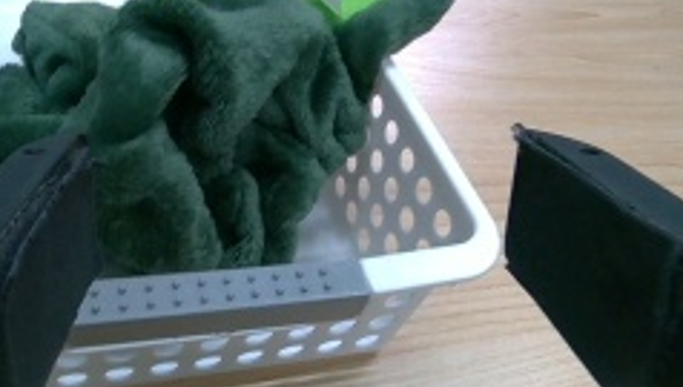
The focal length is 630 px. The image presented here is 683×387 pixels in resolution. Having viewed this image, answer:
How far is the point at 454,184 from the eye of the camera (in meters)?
0.203

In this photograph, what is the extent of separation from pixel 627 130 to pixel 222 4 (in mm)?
280

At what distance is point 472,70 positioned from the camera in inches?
15.33

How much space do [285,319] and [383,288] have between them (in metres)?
0.027

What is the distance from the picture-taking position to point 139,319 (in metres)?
0.143

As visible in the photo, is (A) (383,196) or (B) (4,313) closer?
(B) (4,313)

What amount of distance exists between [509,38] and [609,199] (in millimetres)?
367

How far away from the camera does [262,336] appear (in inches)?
7.83

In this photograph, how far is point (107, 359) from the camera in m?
0.183

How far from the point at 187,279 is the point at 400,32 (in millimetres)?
126

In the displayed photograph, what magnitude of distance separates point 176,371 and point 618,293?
155 mm

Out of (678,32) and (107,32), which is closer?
(107,32)

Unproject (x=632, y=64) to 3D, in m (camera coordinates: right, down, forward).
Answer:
(0.191, -0.087, 0.444)

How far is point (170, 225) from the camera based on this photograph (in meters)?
0.174

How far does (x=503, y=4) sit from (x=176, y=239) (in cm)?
36.0

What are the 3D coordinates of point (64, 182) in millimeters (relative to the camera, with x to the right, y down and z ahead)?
(-37, -1, 79)

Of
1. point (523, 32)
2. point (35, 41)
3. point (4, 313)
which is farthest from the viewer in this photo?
point (523, 32)

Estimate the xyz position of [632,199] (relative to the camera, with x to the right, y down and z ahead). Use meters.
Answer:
(0.035, 0.000, 0.084)

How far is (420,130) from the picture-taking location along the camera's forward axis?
218 mm

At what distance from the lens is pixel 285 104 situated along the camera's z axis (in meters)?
0.220

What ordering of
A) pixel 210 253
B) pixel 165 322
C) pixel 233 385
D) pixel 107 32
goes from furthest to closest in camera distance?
pixel 233 385 > pixel 210 253 > pixel 107 32 > pixel 165 322

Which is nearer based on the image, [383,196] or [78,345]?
[78,345]

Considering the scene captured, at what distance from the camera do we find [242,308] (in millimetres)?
153
